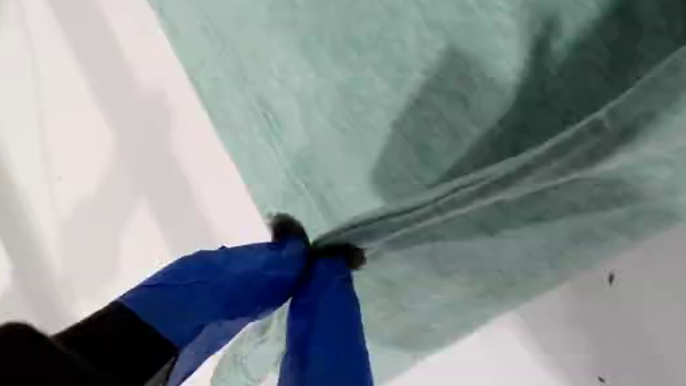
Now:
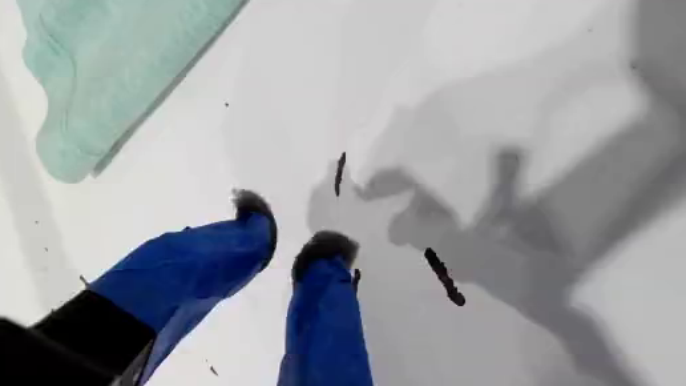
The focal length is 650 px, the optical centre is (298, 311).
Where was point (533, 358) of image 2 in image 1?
out of view
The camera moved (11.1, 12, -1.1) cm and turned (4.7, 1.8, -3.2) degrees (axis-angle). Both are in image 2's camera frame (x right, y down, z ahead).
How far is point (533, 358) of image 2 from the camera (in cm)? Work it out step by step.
Same point in image 1: out of view, so can't triangulate
Estimated depth ≈ 16.1 cm
